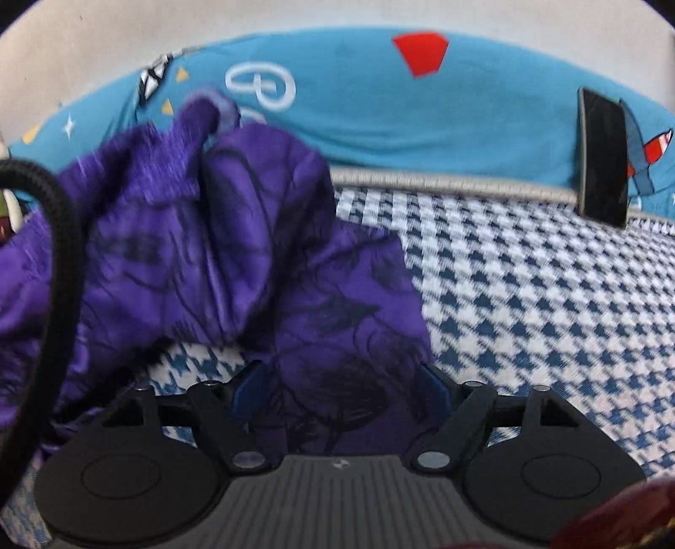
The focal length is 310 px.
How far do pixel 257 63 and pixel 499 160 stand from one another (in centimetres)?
27.7

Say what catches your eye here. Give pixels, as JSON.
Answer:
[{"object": "dark phone", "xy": [603, 156]}, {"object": "purple garment", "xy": [236, 228]}, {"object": "black cable", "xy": [63, 254]}]

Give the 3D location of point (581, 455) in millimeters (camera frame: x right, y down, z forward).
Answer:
(52, 36, 46)

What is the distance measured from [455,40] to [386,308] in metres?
0.287

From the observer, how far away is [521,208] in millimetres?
268

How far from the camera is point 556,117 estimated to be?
0.240m

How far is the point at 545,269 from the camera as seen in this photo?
21.2cm

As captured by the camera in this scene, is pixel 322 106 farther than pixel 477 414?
Yes

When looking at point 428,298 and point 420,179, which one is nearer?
point 428,298

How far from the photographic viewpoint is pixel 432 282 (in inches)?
8.31

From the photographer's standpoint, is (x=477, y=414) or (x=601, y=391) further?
(x=601, y=391)

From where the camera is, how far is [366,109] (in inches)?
10.89

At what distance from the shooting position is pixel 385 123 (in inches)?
11.07

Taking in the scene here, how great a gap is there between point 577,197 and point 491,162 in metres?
0.111

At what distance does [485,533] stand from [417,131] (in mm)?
321

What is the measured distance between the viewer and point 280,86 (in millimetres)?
273

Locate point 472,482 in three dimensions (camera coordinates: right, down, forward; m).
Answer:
(0.024, 0.035, 0.047)

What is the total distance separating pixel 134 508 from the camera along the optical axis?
0.116 ft
